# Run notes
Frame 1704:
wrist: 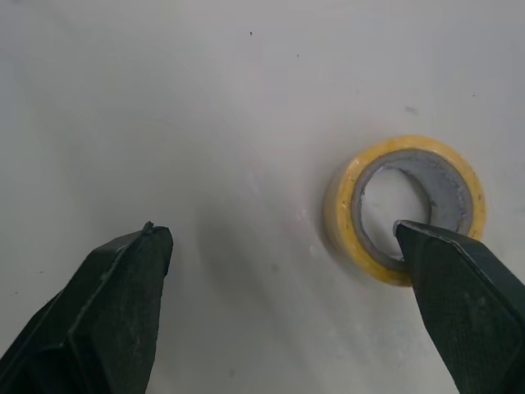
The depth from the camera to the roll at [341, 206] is 94 millimeters.
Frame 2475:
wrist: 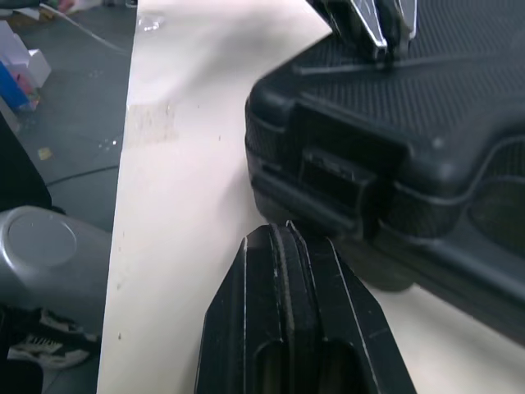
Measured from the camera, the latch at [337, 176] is 74 millimeters away.
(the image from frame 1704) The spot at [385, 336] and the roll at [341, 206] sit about 49 millimeters from each other.
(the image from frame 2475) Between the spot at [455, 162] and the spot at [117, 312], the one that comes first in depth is the spot at [455, 162].
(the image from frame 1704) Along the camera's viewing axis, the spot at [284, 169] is 108 millimeters out.
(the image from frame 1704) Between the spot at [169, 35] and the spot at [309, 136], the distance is 59 millimeters.
